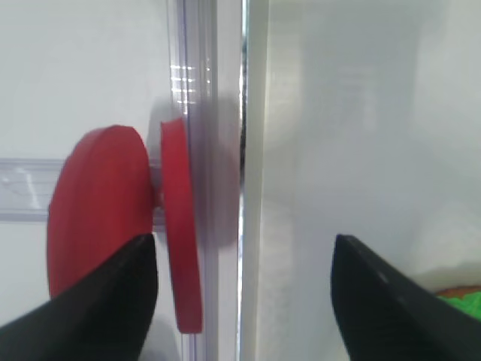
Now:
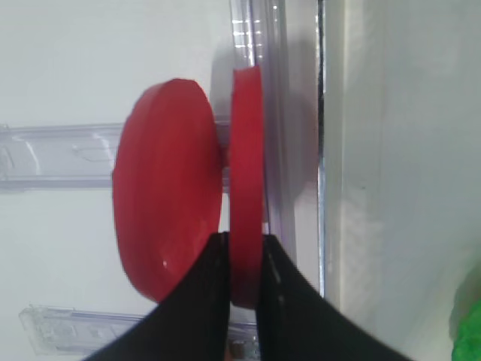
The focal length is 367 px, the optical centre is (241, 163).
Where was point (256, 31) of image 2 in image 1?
[191, 90]
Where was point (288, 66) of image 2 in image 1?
[217, 122]
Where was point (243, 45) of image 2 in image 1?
[179, 101]
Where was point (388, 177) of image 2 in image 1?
[299, 223]
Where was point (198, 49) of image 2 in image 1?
[138, 100]
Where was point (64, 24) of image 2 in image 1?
[9, 65]
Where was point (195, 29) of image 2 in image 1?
[137, 83]
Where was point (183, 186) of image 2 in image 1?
[113, 224]
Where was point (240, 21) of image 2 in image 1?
[178, 79]
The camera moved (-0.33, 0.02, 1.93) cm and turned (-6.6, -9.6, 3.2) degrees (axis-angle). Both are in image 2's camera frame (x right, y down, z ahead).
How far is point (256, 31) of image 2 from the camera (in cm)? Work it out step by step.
In image 1: (191, 90)
Lens distortion: small
With the camera's turn undone = (191, 90) rotated by (6.6, 9.6, -3.2) degrees = (247, 47)
Shift in y = 47 − 31 = 16 px
Pixels from centre = 47 − 163 = -116 px
Depth = (focal length × move down − pixels from centre × move ahead) / shift = (367 × 0.02 − (-116) × 1.93) / 16 = (7.34 − (-223.88)) / 16 = 231.22 / 16 = 14.5 cm
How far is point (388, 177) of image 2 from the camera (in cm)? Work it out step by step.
In image 1: (299, 223)
Lens distortion: small
With the camera's turn undone = (299, 223) rotated by (6.6, 9.6, -3.2) degrees = (366, 177)
Shift in x = 366 − 388 = -22 px
Pixels from centre = 366 − 241 = 125 px
Depth = (focal length × move right − pixels from centre × move ahead) / shift = (367 × (-0.33) − 125 × 1.93) / (-22) = (-121.11 − 241.25) / (-22) = -362.36 / (-22) = 16.5 cm
